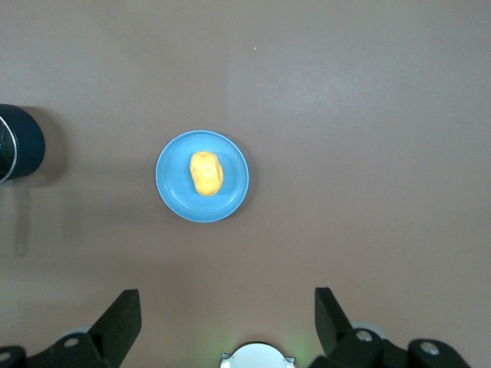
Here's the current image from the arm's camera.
> Of the blue plate located at (178,192) and the yellow potato, which is smaller once you account for perspective?
yellow potato
> where is the yellow potato located at (207,172) relative to the blue plate located at (178,192) in camera left/right, up/down, forward/back terms? Measure in cm.
right by 7.2, up by 4.1 and back by 5.9
